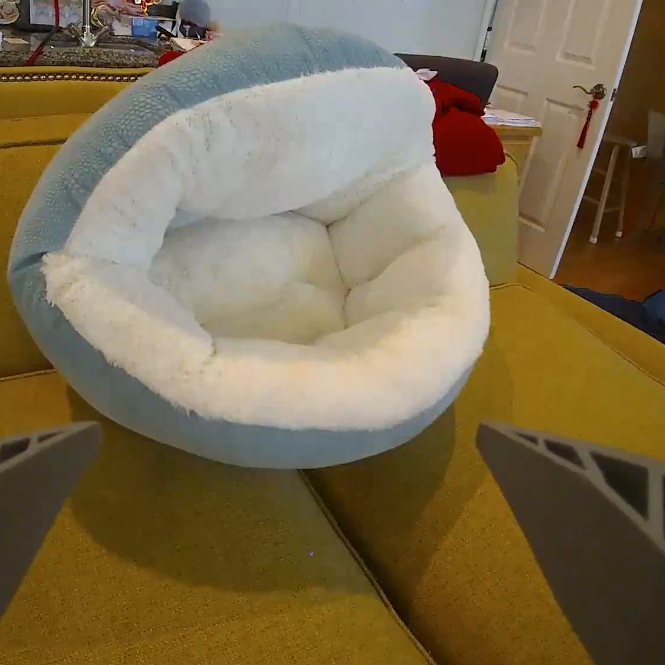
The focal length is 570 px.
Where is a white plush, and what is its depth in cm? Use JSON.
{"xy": [275, 262], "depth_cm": 63.6}
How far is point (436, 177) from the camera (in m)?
0.703
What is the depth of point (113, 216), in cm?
39.1
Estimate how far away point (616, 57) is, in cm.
231.3
